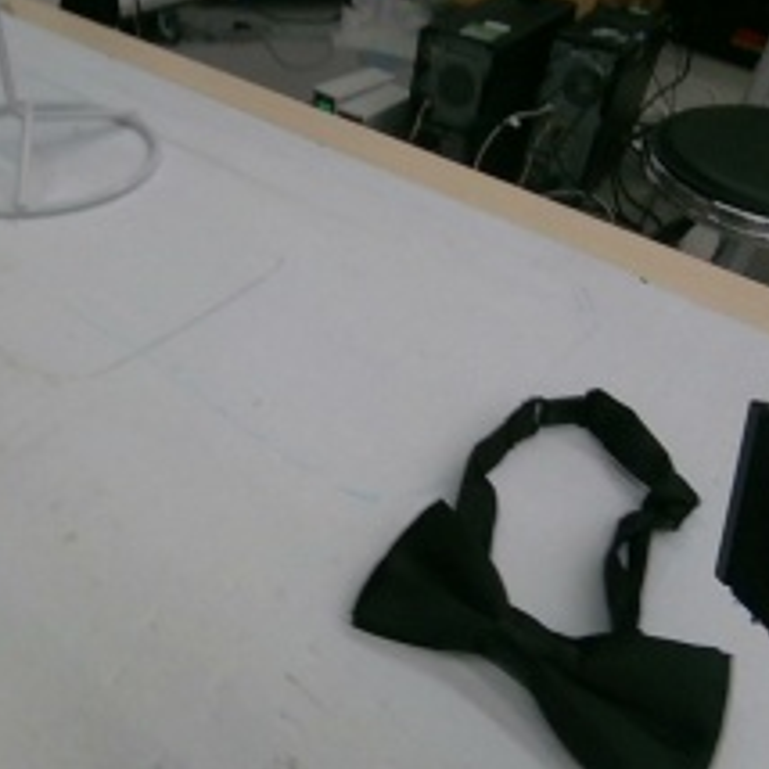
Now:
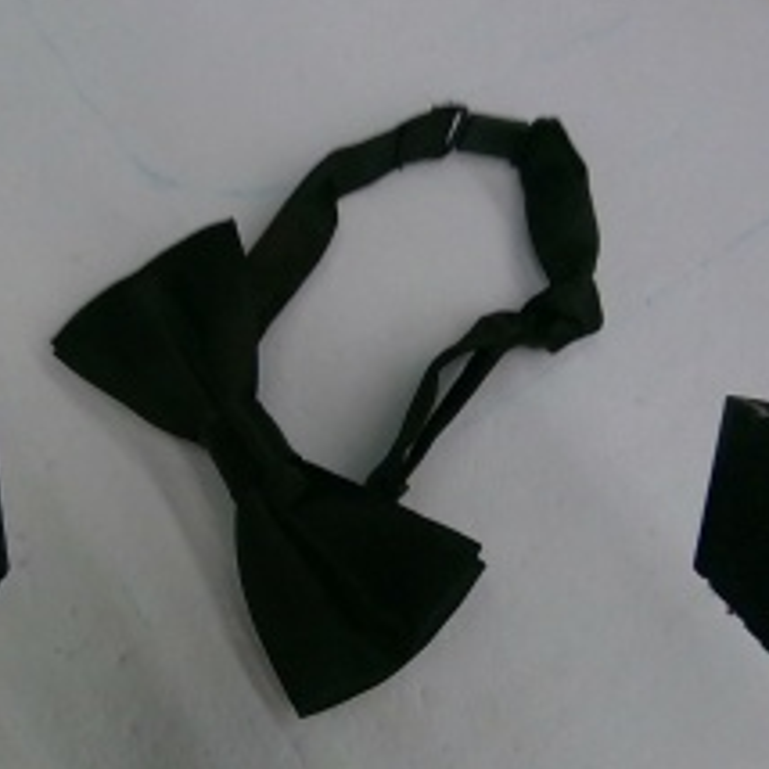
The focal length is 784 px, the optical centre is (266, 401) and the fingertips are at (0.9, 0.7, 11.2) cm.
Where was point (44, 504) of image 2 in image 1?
[393, 731]
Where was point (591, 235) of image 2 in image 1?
[658, 448]
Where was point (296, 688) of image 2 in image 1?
out of view
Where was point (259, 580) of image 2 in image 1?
[577, 732]
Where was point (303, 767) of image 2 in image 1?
out of view
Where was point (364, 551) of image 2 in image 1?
[645, 678]
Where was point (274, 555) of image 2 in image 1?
[581, 705]
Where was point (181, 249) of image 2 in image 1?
[416, 527]
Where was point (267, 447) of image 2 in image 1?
[538, 631]
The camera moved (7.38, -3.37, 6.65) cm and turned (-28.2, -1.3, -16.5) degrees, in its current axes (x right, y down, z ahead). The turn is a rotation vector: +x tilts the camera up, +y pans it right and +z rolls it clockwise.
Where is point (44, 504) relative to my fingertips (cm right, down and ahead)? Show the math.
In image 1: (393, 731)
Lens distortion: small
Without the rotation = (393, 731) rotated by (28.2, 1.3, 16.5) degrees = (362, 355)
Disparity in x = 362 - 44 = 318 px
Pixels from centre = 362 - 266 = 96 px
Depth = (focal length · move right - pixels from centre · move ahead) / disparity = (784 · 7.38 - 96 · 6.65) / 318 = (5785.92 - 638.4) / 318 = 5147.52 / 318 = 16.2 cm
Right of the camera = (x - centre x) · depth / focal length = (44 - 266) · 16.2 / 784 = -4.6 cm
Down from the camera = (y - centre y) · depth / focal length = (504 - 401) · 16.2 / 784 = 2.1 cm
From the fingertips = (right, down, depth) - fingertips = (-4.6, 2.1, 16.2) - (0.9, 0.7, 11.2) = (-5.5, 1.4, 5.0) cm
If I closed now, would that point be between the fingertips? no
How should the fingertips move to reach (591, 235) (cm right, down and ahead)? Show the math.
In image 1: (658, 448)
Lens distortion: small
Without the rotation = (658, 448) rotated by (28.2, 1.3, 16.5) degrees = (731, 172)
Disparity in x = 731 - 591 = 140 px
Pixels from centre = 731 - 266 = 465 px
Depth = (focal length · move right - pixels from centre · move ahead) / disparity = (784 · 7.38 - 465 · 6.65) / 140 = (5785.92 - 3092.25) / 140 = 2693.67 / 140 = 19.2 cm
Right of the camera = (x - centre x) · depth / focal length = (591 - 266) · 19.2 / 784 = 8.0 cm
Down from the camera = (y - centre y) · depth / focal length = (235 - 401) · 19.2 / 784 = -4.1 cm
From the fingertips = (right, down, depth) - fingertips = (8.0, -4.1, 19.2) - (0.9, 0.7, 11.2) = (7.1, -4.8, 8.0) cm
If I closed now, would that point be between the fingertips? no
